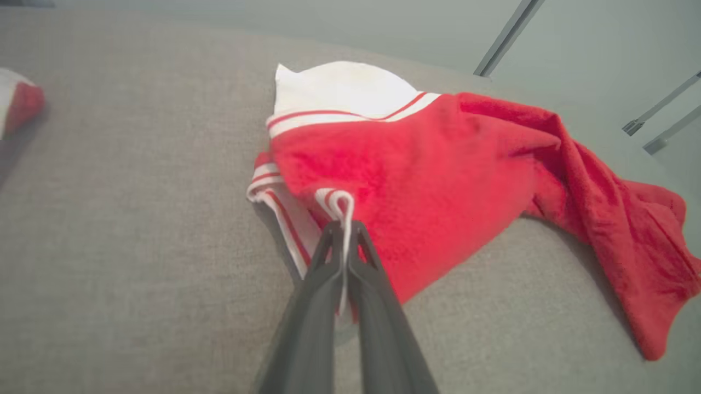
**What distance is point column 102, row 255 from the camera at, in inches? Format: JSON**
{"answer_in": 5.0}

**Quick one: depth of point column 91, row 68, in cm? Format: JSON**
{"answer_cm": 20.5}

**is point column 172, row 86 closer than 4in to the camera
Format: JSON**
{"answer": false}

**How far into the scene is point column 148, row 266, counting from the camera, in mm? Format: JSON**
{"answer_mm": 130}

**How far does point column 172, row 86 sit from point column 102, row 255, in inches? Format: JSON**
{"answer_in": 6.2}

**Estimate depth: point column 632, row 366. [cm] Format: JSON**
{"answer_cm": 19.6}

